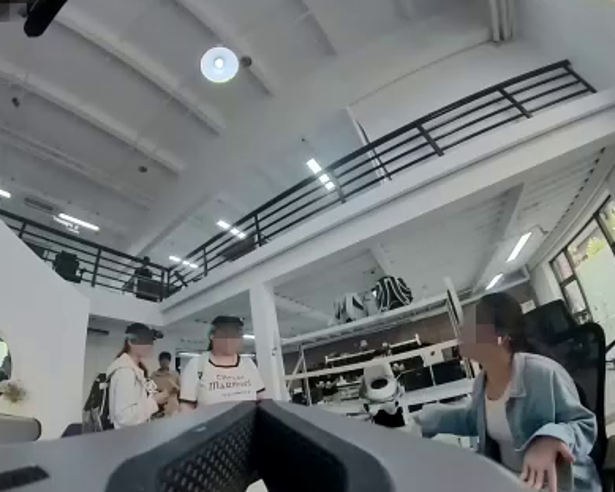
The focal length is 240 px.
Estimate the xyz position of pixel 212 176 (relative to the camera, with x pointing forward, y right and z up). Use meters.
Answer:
(4.872, -1.995, 1.557)

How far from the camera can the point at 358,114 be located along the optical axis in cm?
372.9

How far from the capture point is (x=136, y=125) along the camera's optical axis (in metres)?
4.320

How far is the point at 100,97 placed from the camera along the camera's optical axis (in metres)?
3.491

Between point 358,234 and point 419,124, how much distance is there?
1.712 metres

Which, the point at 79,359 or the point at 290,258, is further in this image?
the point at 290,258

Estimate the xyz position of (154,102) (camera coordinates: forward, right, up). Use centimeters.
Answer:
(407.6, -302.5, 315.8)

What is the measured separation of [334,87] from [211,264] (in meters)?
3.939

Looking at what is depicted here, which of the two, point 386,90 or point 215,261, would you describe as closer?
point 386,90

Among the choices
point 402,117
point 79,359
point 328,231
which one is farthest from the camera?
point 402,117

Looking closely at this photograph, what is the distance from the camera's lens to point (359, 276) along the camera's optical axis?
13.123 ft

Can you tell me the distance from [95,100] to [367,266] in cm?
624.8

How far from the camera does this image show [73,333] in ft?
4.943

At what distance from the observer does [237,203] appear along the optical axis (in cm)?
687.8

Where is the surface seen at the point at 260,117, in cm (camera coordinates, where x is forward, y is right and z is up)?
(464.4, -88.8, 265.1)

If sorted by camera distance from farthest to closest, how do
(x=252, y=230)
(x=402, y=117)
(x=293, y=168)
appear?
(x=293, y=168) → (x=252, y=230) → (x=402, y=117)

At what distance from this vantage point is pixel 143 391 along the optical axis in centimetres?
106.8

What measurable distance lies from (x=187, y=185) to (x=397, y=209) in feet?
16.002

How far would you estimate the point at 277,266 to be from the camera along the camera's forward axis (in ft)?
9.705

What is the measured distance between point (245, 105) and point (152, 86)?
196.2 centimetres

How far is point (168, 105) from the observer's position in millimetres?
4239

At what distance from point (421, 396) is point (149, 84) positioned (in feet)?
21.278
